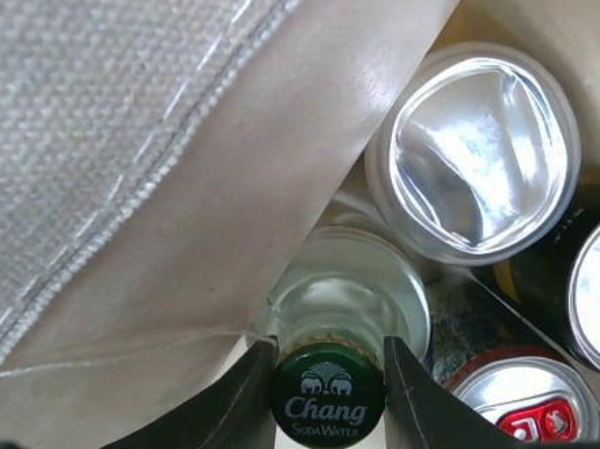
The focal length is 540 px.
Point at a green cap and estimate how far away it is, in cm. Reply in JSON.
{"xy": [328, 395], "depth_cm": 12.3}
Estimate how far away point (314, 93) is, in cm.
6.8
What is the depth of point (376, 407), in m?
0.125
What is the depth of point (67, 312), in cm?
6.4
